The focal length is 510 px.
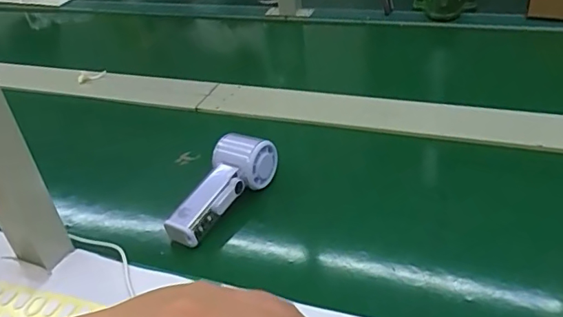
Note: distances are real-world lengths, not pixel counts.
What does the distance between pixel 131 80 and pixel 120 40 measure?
1.975 feet

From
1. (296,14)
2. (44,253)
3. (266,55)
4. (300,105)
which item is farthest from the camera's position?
(266,55)

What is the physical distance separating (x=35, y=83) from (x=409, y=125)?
65.4cm

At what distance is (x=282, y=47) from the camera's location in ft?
4.537

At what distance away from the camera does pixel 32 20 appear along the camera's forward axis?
1.404m

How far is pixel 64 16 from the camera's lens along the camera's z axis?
1.373 metres

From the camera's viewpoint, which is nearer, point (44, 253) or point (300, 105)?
point (44, 253)

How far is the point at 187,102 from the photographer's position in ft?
2.662

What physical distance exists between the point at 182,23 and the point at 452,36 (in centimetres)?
71.5

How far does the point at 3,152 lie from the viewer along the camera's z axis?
1.436ft

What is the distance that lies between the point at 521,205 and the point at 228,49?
0.979m

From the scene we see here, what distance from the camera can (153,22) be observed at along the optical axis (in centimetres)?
136.9

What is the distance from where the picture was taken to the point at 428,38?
1.048 m

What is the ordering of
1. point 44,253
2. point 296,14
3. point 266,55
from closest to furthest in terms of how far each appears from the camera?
point 44,253 < point 296,14 < point 266,55

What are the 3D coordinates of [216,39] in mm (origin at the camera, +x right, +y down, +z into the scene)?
(-185, -337, 1436)

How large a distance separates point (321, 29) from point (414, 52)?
21.0 centimetres

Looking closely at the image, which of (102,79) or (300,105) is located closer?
(300,105)

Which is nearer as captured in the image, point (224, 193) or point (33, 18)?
point (224, 193)

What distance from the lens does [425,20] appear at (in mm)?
1024

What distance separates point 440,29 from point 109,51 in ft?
3.090

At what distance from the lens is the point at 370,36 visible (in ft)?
3.583

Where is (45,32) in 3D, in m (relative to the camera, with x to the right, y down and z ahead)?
(-0.671, -0.357, 1.437)

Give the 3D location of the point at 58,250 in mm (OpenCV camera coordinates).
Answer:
(-232, 95, 525)
